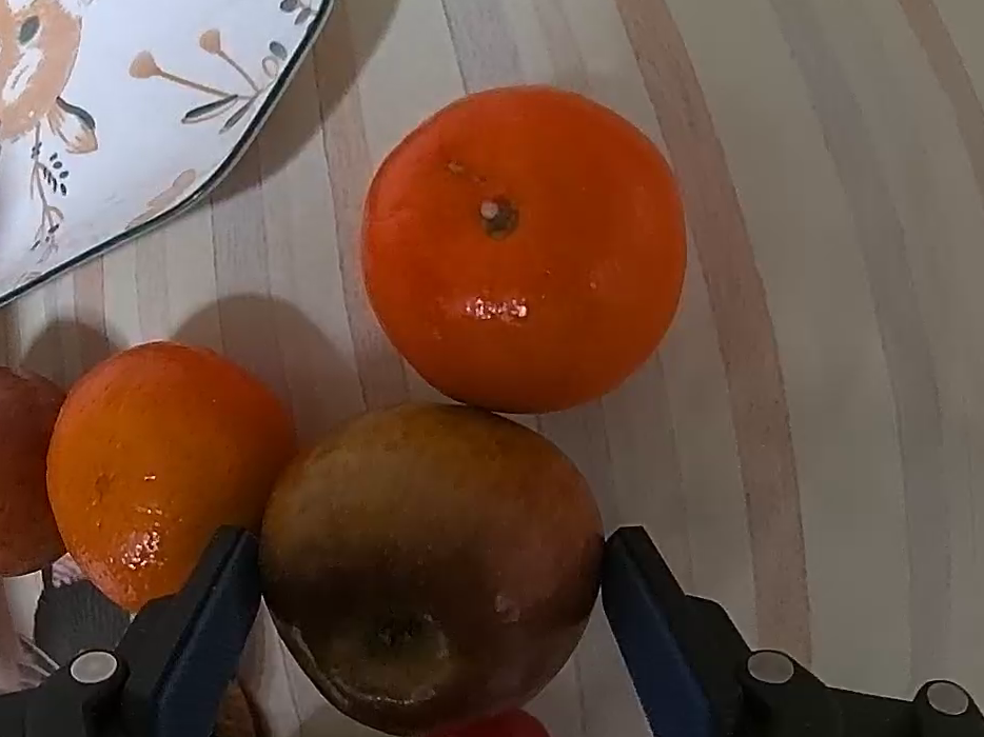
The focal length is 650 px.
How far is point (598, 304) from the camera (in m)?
0.10
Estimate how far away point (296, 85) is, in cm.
16.8
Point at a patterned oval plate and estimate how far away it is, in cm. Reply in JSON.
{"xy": [85, 94], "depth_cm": 18.7}
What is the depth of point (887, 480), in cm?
12.0
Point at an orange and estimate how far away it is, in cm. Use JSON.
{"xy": [525, 226], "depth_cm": 10.1}
